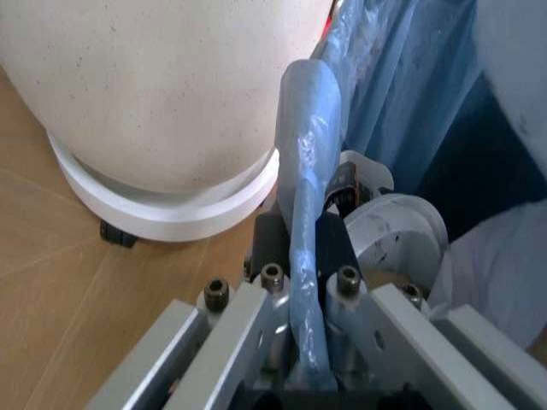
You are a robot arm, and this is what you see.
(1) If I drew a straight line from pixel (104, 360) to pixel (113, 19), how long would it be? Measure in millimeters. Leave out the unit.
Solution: 369
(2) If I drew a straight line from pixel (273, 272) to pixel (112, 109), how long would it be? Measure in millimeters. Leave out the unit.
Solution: 232
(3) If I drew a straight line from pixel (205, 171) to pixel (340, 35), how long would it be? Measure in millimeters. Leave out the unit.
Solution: 230
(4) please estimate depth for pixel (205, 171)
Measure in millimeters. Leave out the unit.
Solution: 336
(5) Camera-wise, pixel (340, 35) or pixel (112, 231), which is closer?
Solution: pixel (340, 35)
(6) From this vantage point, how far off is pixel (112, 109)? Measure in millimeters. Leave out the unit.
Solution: 254
